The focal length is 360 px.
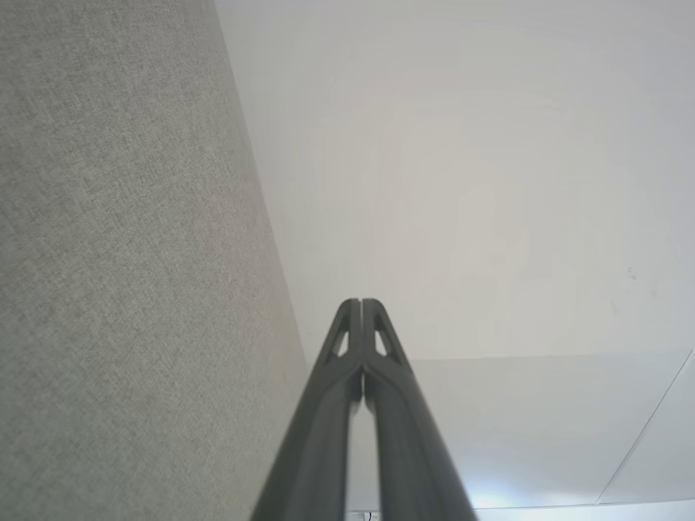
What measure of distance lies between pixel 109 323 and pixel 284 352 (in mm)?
256

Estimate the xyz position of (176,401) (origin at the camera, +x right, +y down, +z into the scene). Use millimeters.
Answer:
(-101, 84, 216)

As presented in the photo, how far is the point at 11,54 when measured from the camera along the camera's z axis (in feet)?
0.43

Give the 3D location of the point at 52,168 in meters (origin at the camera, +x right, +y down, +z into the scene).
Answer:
(-0.121, -0.038, 0.147)

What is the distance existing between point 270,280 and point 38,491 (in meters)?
0.25

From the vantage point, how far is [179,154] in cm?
23.0

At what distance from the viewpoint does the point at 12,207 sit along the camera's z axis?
5.21 inches

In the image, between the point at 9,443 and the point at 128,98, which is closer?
the point at 9,443

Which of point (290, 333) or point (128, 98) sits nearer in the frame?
point (128, 98)

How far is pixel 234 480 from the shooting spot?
0.912 ft

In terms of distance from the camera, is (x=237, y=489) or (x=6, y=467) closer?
(x=6, y=467)

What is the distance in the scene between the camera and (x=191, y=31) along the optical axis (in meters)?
0.25

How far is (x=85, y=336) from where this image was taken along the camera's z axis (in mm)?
160

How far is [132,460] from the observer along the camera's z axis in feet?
0.61

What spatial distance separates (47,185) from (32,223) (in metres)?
0.02

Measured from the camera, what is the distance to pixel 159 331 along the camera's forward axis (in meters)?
0.20

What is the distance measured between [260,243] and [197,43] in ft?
0.58

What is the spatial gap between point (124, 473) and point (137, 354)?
0.06 meters

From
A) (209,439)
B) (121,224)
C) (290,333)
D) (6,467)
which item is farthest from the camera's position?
(290,333)

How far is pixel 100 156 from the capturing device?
17.0 centimetres

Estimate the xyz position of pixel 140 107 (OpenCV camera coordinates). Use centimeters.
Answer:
(-11.4, -8.5, 19.7)

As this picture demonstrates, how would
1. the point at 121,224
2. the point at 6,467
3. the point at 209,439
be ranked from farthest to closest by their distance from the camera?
the point at 209,439 → the point at 121,224 → the point at 6,467

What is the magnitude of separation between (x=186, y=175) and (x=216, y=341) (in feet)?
0.39
